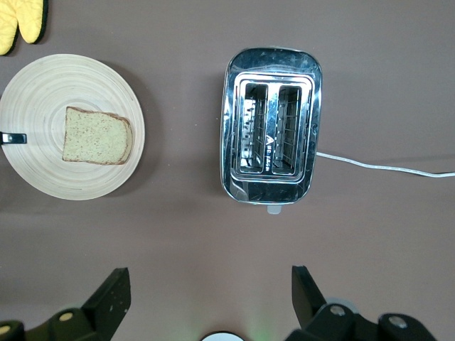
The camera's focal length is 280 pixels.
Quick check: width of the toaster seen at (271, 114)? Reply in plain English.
Just about 0.155 m.
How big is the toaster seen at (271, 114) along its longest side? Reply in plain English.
Maybe 0.247 m.
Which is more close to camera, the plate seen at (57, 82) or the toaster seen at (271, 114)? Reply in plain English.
Should be the toaster.
